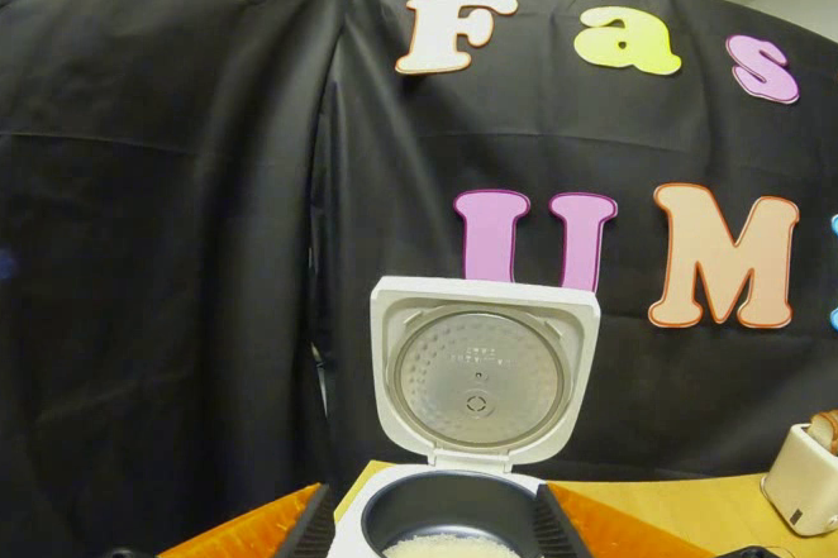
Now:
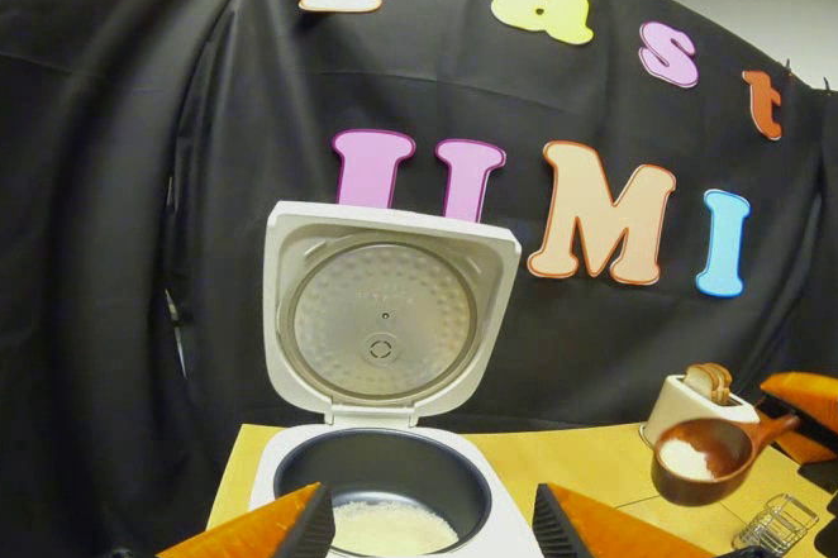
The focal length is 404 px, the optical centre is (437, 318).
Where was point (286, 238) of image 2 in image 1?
[388, 309]
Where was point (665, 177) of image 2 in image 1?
[787, 208]
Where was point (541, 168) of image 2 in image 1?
[655, 214]
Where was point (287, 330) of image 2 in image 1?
[395, 386]
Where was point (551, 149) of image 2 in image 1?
[662, 193]
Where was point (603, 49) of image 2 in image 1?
[695, 75]
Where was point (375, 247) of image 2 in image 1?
[465, 315]
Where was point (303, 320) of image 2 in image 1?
[408, 378]
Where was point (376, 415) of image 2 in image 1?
[473, 460]
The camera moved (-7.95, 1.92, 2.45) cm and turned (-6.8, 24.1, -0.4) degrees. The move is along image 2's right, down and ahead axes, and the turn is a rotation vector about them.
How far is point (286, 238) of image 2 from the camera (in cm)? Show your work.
In image 1: (388, 309)
Lens distortion: too large to triangulate
Estimated depth: about 30.9 cm
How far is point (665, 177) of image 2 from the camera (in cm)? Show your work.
In image 1: (787, 208)
Lens distortion: too large to triangulate
Estimated depth: about 69.7 cm
